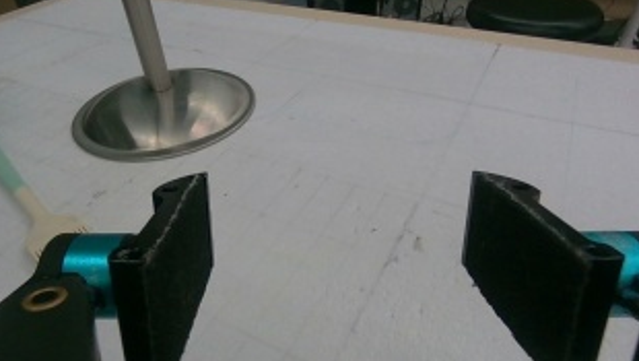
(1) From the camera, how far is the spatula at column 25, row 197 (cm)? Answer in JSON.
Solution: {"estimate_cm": 27.8}
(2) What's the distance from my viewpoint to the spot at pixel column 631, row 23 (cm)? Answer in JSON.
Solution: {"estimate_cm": 174.2}
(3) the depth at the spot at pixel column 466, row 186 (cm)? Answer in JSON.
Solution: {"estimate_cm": 28.0}
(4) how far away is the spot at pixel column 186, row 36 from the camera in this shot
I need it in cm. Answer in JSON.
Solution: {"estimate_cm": 49.8}
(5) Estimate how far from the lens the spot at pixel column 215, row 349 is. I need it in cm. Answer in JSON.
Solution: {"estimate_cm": 19.4}
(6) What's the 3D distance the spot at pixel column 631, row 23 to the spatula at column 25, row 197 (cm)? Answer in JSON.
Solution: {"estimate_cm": 207.9}
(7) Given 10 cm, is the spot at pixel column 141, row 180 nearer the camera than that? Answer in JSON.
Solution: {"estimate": false}
